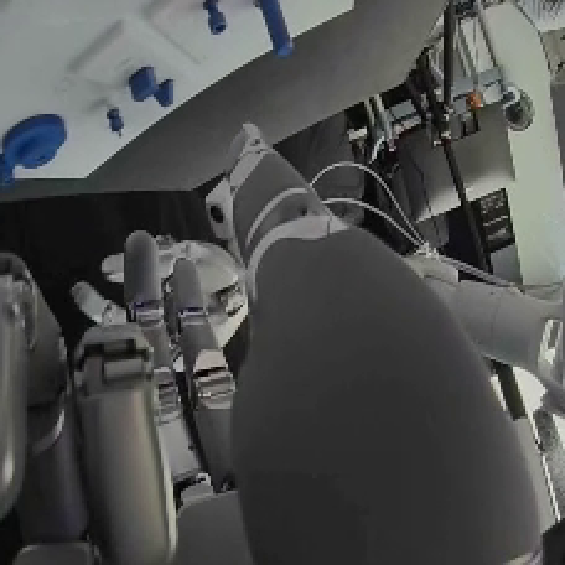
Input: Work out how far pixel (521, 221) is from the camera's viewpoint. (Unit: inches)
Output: About 106.4 in.
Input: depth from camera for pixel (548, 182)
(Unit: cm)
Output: About 253.2 cm.
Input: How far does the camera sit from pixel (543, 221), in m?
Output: About 2.647 m.
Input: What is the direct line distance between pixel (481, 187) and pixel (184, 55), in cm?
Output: About 169.8 cm.
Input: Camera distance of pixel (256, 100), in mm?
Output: About 466 mm.
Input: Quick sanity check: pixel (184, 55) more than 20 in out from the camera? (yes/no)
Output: No.
